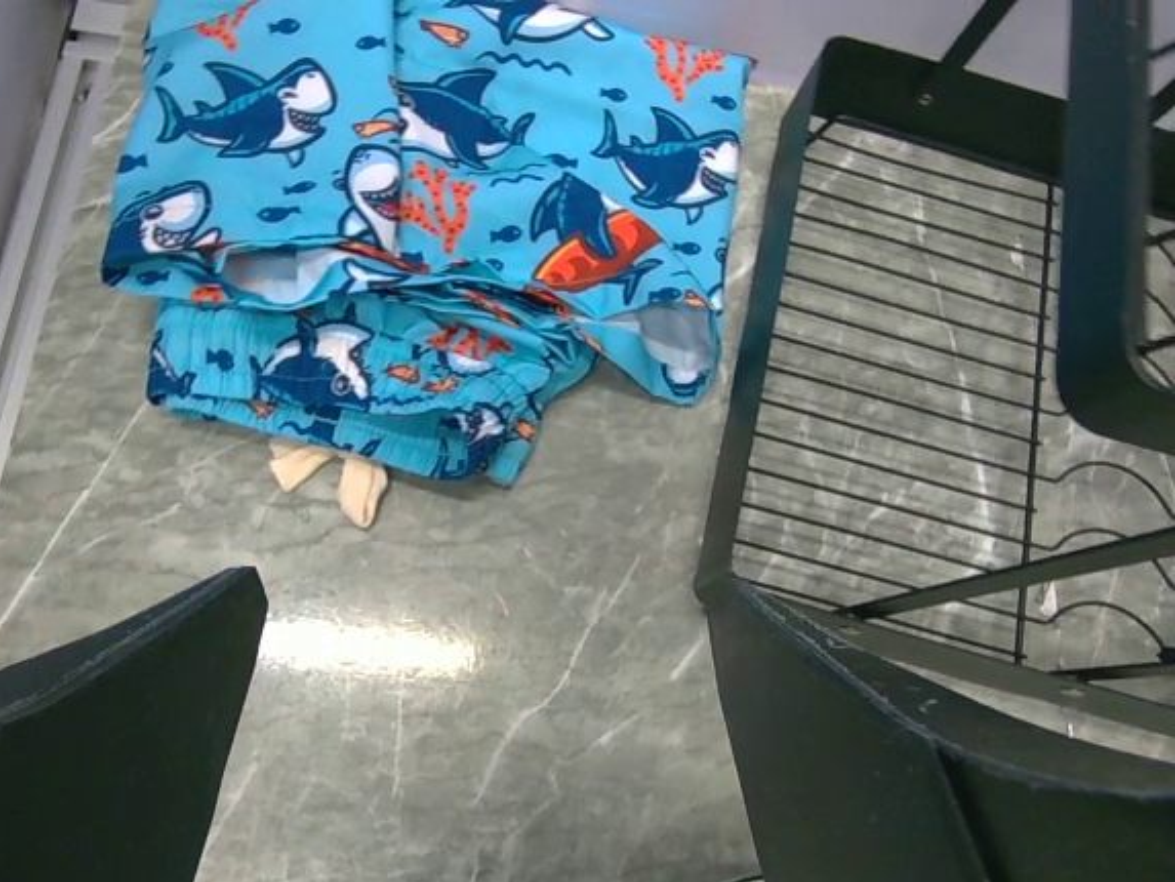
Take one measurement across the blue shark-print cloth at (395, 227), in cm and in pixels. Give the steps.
True size ≈ 28.9 cm
Endpoints: (115, 195), (722, 266)
Apparent size = √((722 − 115)² + (266 − 195)²) = 611 px
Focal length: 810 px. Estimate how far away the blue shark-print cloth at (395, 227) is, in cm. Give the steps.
Depth = focal length × true size / apparent size = 810 × 28.9 / 611 = 38.3 cm
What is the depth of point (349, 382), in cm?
34.1
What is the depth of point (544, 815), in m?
0.344
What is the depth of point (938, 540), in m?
0.395
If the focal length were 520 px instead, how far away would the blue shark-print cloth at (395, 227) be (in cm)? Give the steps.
Depth = focal length × true size / apparent size = 520 × 28.9 / 611 = 24.6 cm
